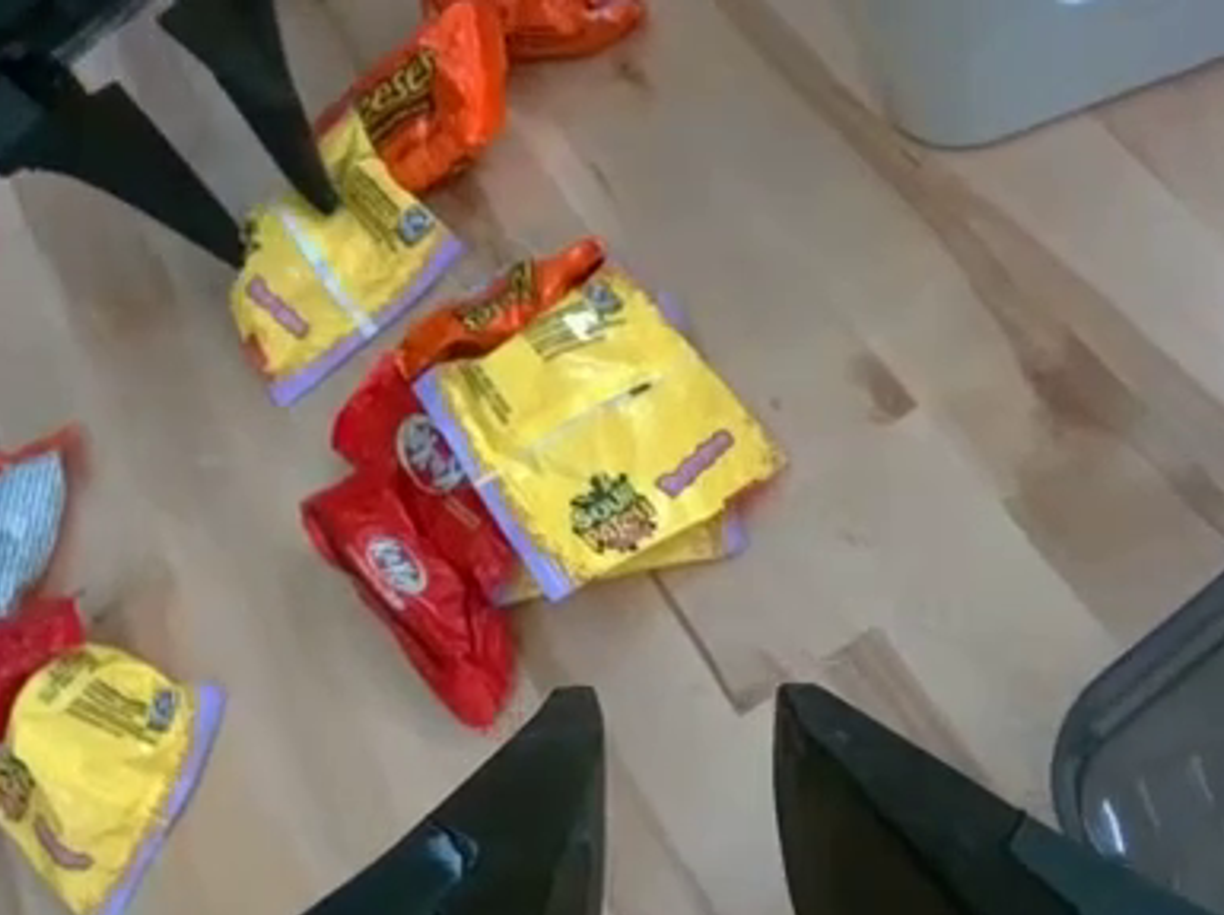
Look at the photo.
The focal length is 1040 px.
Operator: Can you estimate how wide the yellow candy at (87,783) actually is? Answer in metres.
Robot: around 0.055 metres
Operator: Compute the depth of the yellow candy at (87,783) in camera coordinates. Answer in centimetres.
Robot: around 30.6 centimetres
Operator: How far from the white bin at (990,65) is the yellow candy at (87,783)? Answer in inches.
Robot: around 13.3 inches
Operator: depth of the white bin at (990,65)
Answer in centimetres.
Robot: around 29.9 centimetres
